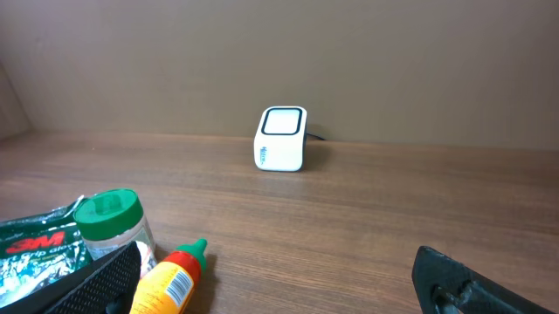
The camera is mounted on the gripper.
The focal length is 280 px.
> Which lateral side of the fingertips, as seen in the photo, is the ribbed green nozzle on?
Left
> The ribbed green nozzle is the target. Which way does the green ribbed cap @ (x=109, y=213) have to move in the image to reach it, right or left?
Right
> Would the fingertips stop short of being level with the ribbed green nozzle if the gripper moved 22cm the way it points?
Nope
